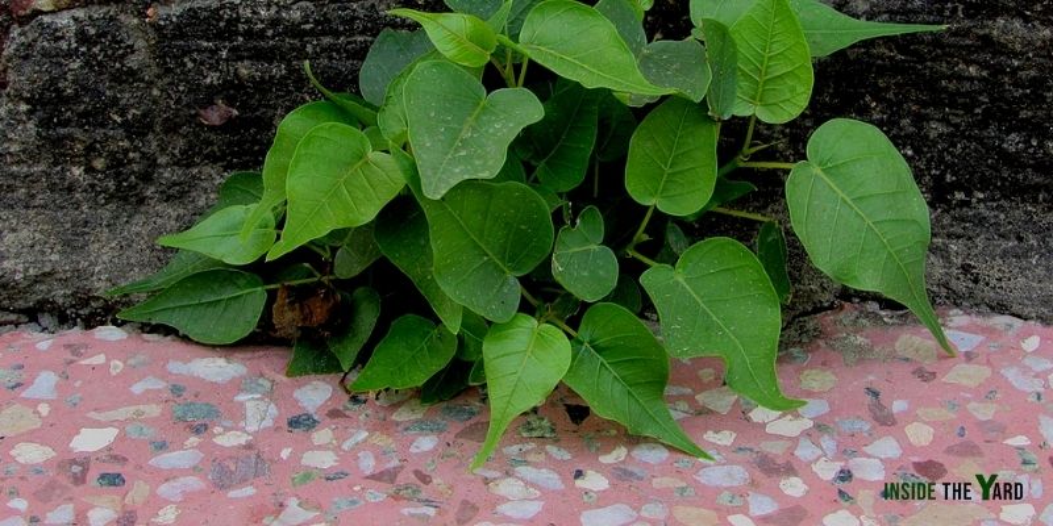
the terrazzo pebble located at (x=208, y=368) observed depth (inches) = 29.9
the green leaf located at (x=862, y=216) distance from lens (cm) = 69.9
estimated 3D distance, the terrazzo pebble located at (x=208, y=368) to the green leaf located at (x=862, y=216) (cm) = 26.4
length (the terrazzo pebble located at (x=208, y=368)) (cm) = 3.2
